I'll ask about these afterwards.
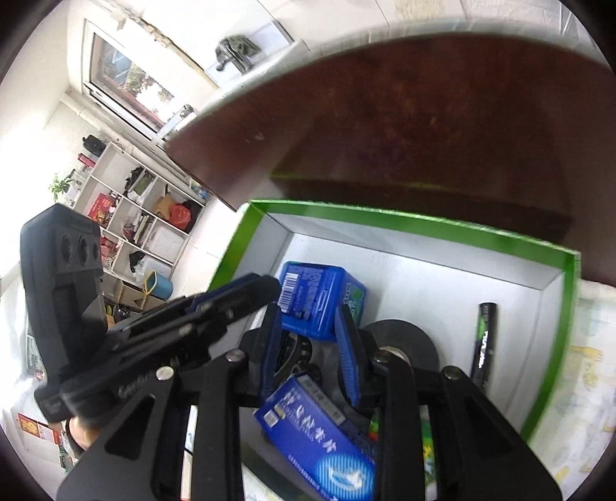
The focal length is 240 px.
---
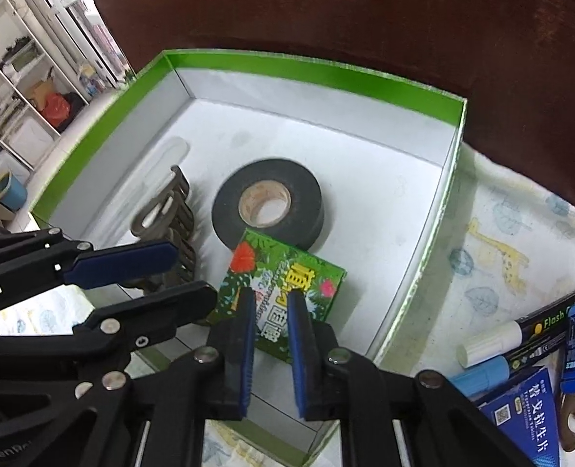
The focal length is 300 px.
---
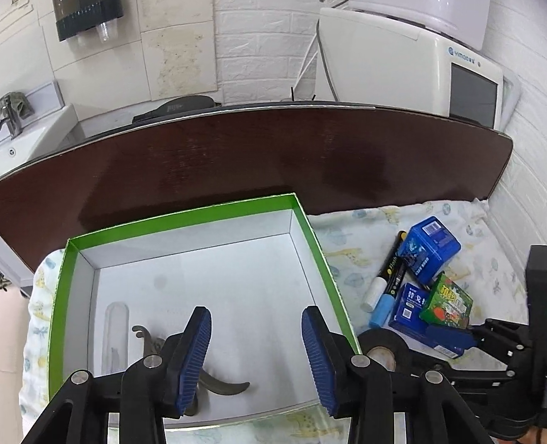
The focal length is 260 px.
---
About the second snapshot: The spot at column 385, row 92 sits 17 centimetres from the camera.
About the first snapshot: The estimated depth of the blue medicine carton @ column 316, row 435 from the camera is 12 centimetres.
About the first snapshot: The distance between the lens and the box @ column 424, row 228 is 14 centimetres.
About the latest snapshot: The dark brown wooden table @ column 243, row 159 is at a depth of 25 centimetres.
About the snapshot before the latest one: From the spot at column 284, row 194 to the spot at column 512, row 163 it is 16 centimetres.
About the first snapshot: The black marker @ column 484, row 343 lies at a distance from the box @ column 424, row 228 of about 9 centimetres.
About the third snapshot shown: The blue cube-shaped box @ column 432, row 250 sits 24 centimetres from the camera.
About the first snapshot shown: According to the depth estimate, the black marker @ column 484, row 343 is 12 centimetres from the camera.
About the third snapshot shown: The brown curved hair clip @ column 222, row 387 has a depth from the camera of 19 centimetres.
